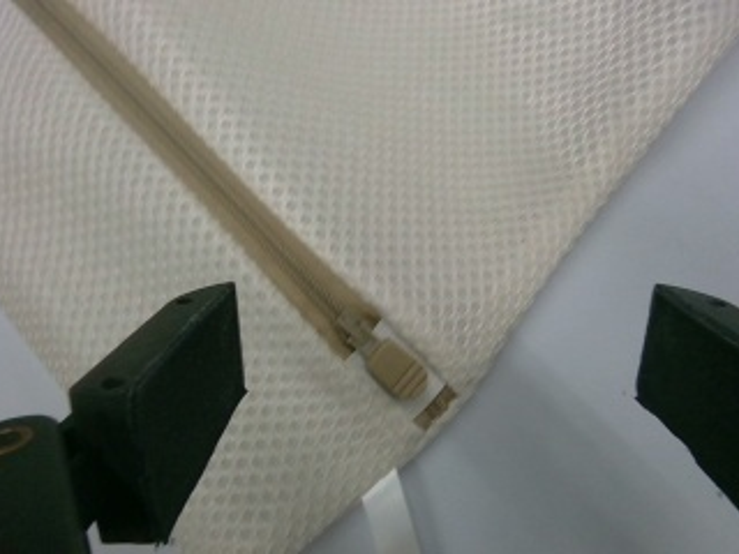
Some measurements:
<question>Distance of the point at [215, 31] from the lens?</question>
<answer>It's 16.7cm away.</answer>
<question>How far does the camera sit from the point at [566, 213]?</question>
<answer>Estimated at 14.7cm.</answer>
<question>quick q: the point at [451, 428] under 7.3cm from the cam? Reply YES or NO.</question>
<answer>NO.</answer>
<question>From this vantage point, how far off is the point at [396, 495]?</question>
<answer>It's about 13.3cm away.</answer>
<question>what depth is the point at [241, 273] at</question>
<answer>Somewhere near 14.4cm.</answer>
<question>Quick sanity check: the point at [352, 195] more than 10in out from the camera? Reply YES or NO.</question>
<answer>NO.</answer>
